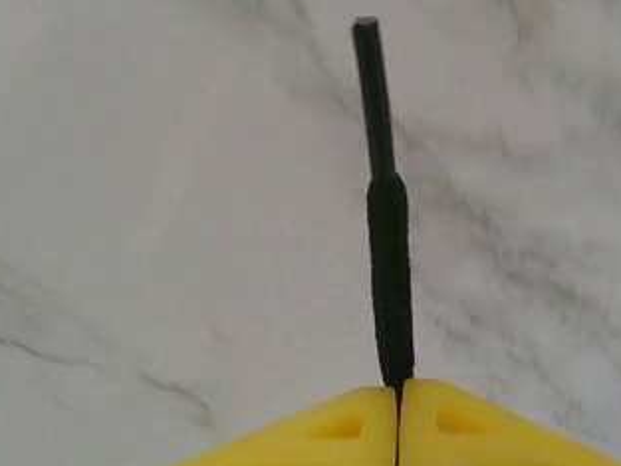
Operator: Give me the depth of the spot at (250, 312). (Unit: inches) Leave out the unit.
Robot: 7.2
Operator: How far from the camera would you say the spot at (0, 84) is, in inches? Leave out the unit.
Robot: 7.0
Operator: If I'm looking through this camera, how far away is the spot at (102, 48), in inches? Leave out the unit.
Robot: 7.1
Operator: Estimate the distance between the camera and the spot at (508, 123). (Unit: inches) Leave out the unit.
Robot: 7.7
